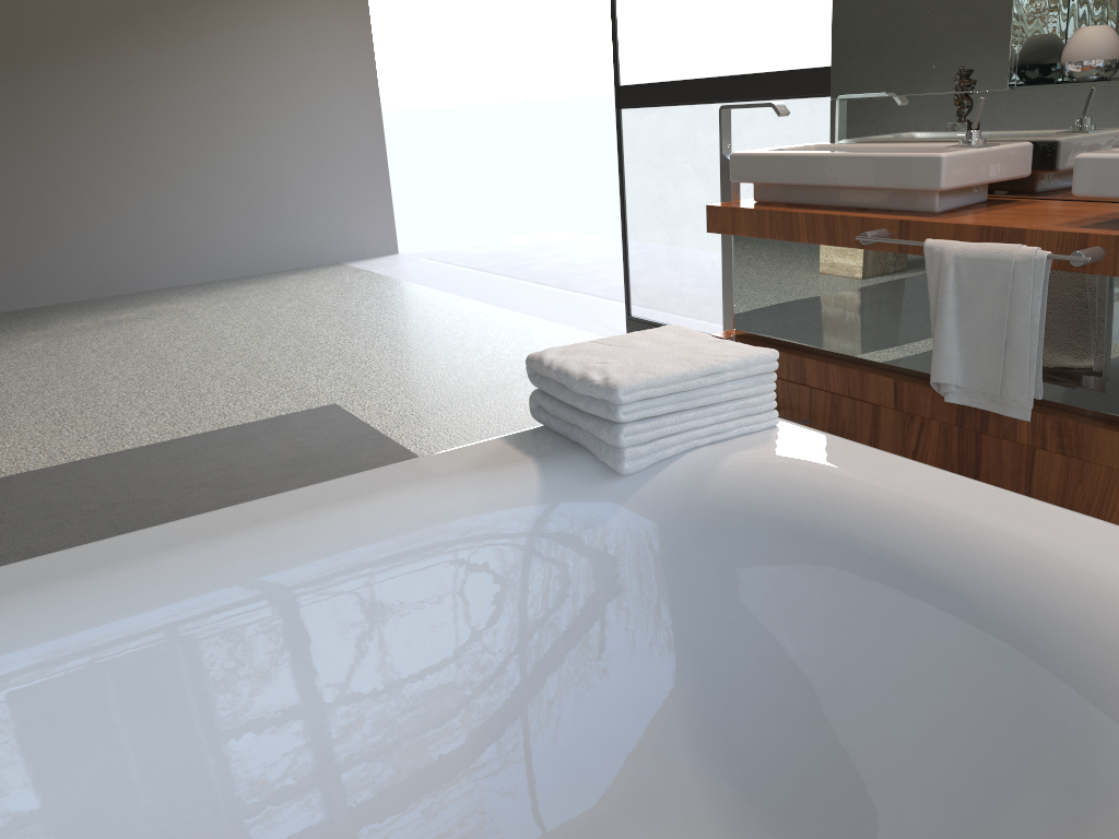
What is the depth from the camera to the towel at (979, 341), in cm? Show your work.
Edge pixels: (988, 243), (988, 411)
Physical span across the line of sight ≈ 36.7 cm
Span in pixels = 411 - 243 = 168 px
Focal length ≈ 970 px
Distance from the camera = focal length * physical span / span in pixels = 970 * 36.7 / 168 = 211.9 cm
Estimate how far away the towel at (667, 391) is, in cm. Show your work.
Edge pixels: (530, 412), (777, 365)
Physical span across the line of sight ≈ 41.9 cm
Span in pixels = sqrt((777 - 530)^2 + (412 - 365)^2) = 251 px
Distance from the camera = focal length * physical span / span in pixels = 970 * 41.9 / 251 = 161.9 cm
